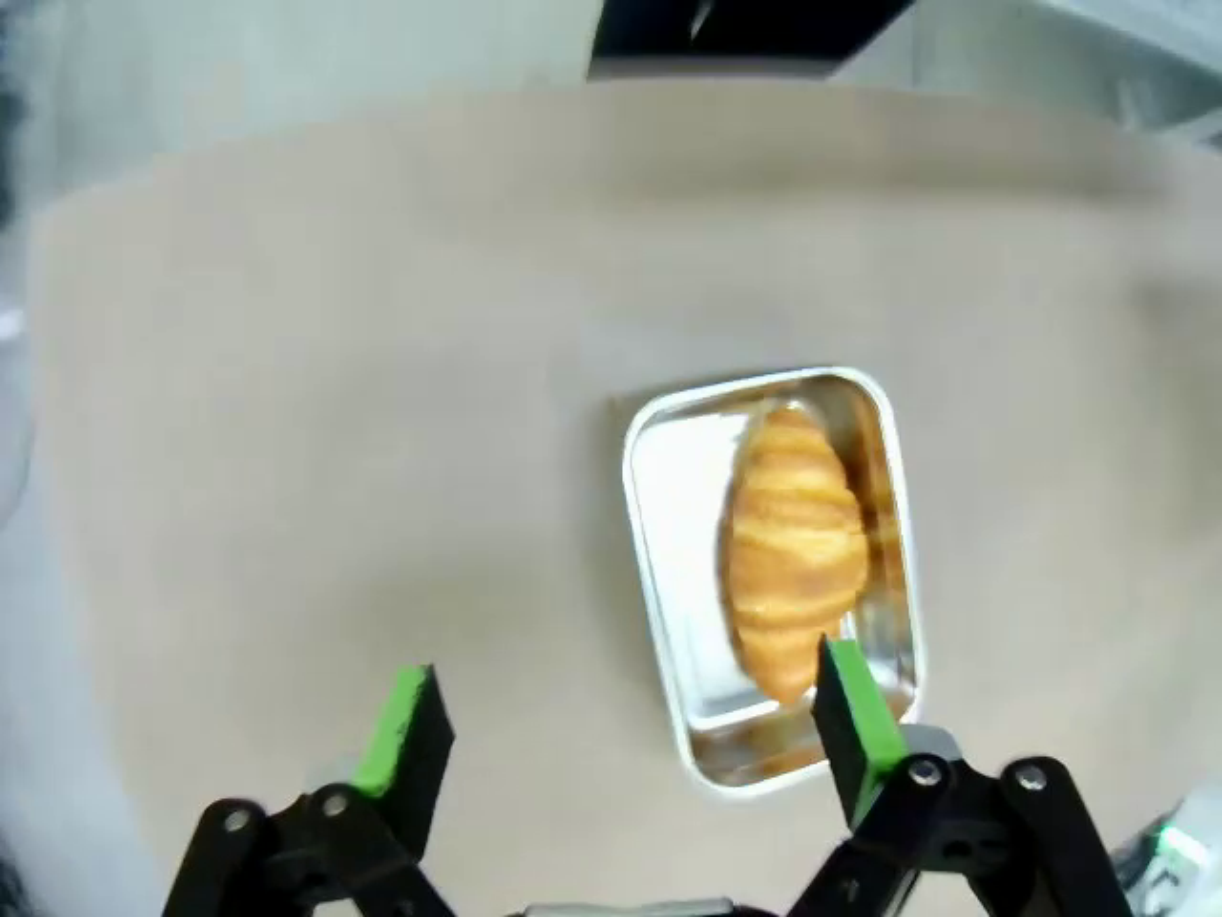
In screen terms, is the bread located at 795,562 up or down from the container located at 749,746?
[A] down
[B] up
[B]
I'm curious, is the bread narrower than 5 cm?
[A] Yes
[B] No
[B]
